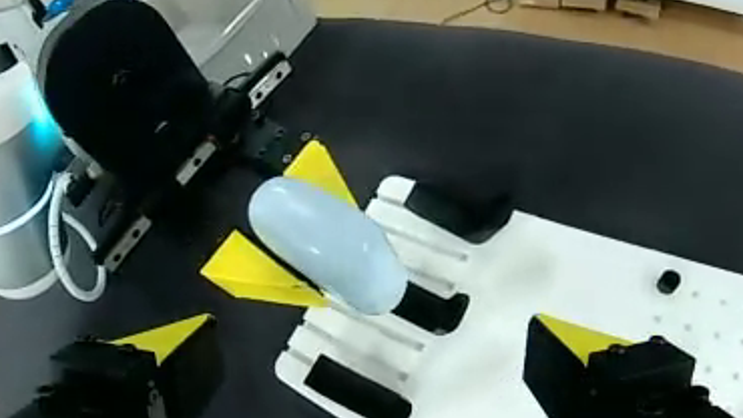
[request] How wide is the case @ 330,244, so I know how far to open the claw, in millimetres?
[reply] 25
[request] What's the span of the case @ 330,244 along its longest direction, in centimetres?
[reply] 5.6
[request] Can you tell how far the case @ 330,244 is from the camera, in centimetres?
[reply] 11.5
